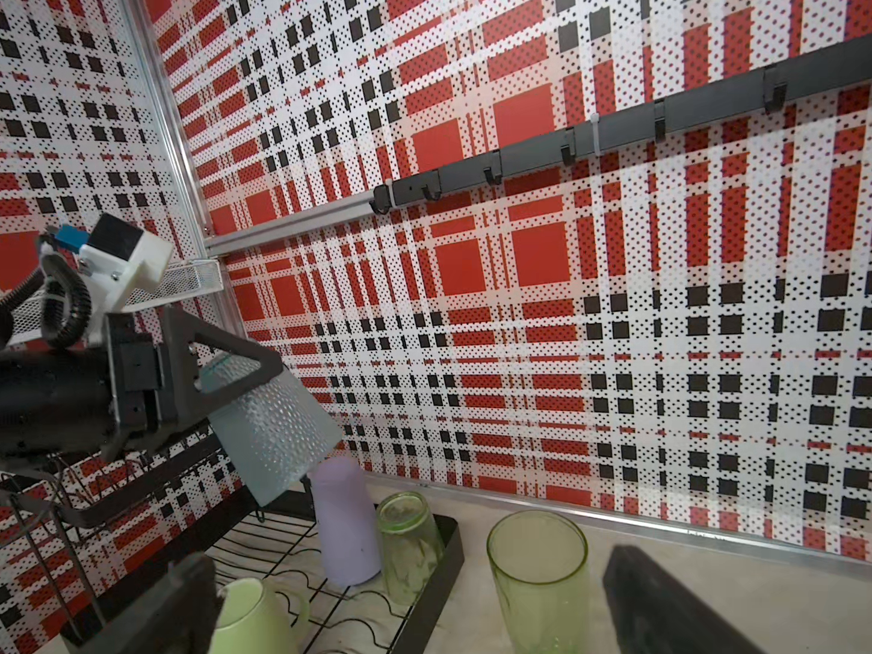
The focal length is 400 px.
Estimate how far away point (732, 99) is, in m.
0.36
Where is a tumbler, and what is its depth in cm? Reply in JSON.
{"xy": [538, 547], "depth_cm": 38.1}
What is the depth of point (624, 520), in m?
0.56
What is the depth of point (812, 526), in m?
0.47
